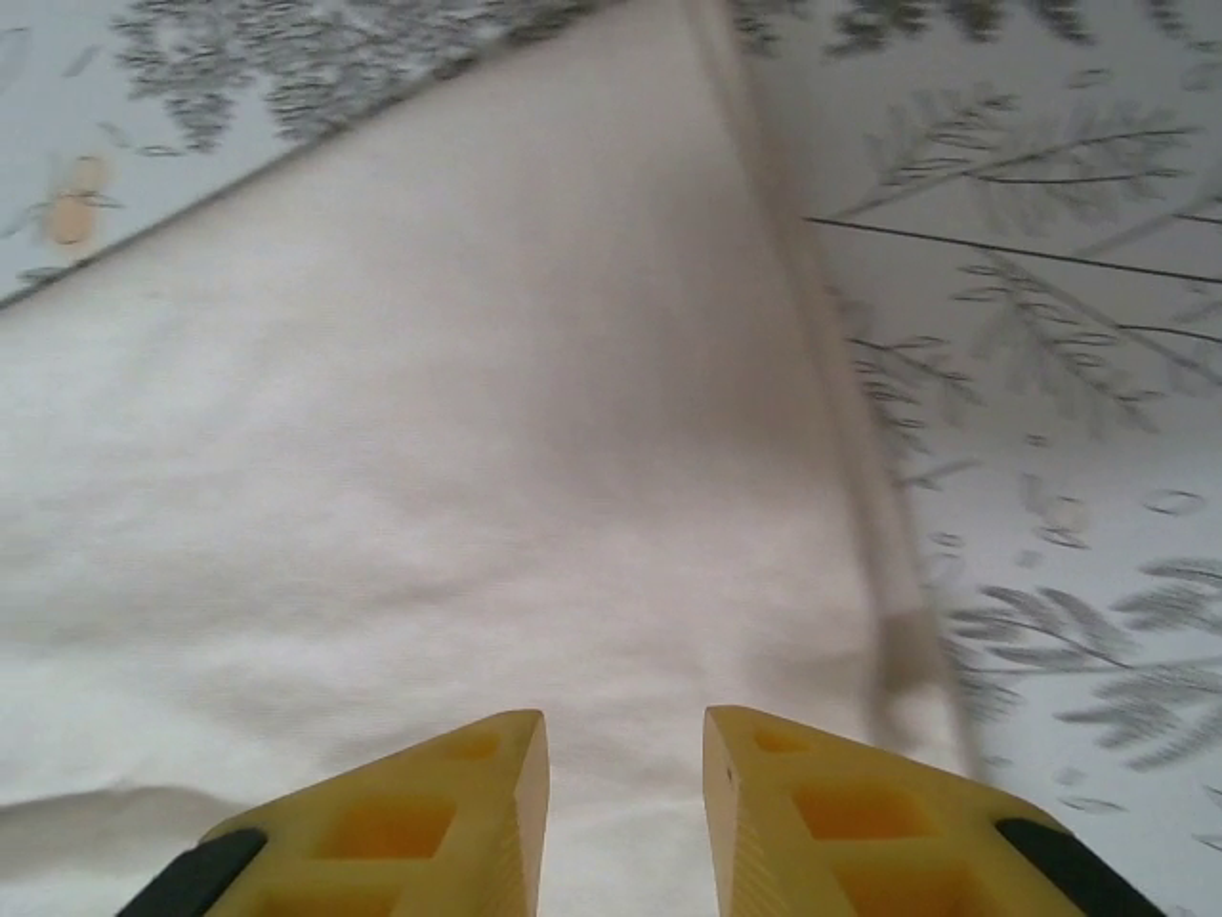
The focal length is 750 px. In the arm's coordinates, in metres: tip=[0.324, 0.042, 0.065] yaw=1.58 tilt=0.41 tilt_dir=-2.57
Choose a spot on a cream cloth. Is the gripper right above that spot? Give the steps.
Cream cloth: pixel (447, 430)
Where the gripper would land: (684, 616)
Error right in the picture: about -0.047 m
Error up in the picture: about 0.036 m
Picture right, in the arm's axes = (cos(yaw), sin(yaw)) = (cos(1.58), sin(1.58)) = (-0.009, 1.000)
Picture up, in the arm's axes = (-sin(yaw), cos(yaw)) = (-1.000, -0.009)
Move = error right * picture right + error up * picture up = -0.047 * (-0.009, 1.000) + 0.036 * (-1.000, -0.009) = (-0.036, -0.047) m
Goal = tip + move = (0.324, 0.042) + (-0.036, -0.047) = (0.288, -0.005) m
Distance to move = sqrt((-0.036)^2 + (-0.047)^2) = 0.059 m
Lined up (within 0.02 m)? 0.059 >= 0.02, so no
